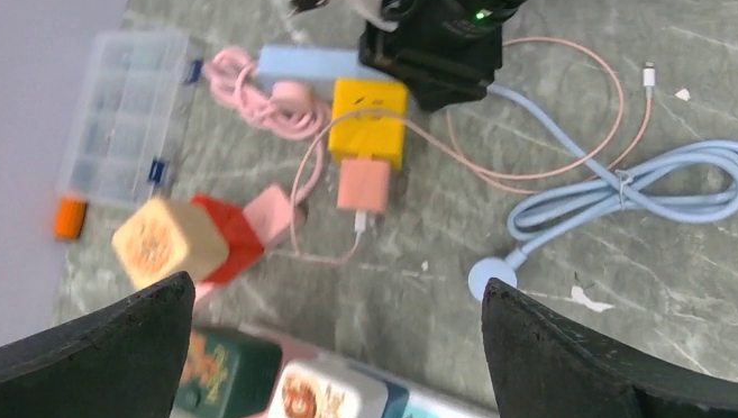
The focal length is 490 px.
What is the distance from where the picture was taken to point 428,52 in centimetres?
31.7

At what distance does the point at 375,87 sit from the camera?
39.8 cm

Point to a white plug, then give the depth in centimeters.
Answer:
(322, 411), 28.2 centimeters

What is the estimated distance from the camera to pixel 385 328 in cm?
43.0

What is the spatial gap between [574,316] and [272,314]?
273mm

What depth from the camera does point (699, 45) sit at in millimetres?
390

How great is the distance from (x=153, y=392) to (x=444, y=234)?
33.6 centimetres

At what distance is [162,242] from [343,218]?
6.73 inches

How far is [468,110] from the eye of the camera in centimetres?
44.4

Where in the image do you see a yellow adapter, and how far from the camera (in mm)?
[367,123], 397 mm

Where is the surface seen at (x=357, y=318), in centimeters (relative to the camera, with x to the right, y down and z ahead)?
(-1.0, 10.0, 44.1)

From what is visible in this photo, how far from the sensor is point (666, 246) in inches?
14.50

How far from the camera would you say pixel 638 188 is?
37.7cm

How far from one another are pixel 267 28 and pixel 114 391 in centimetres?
51.1

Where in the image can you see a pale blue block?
[315,63]

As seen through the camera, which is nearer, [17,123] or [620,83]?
[620,83]

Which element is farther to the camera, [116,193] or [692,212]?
[116,193]

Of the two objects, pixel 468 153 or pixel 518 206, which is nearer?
pixel 518 206

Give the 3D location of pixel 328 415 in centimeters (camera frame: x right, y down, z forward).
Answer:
(-2.4, 12.2, 28.1)

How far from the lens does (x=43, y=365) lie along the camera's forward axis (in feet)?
0.250
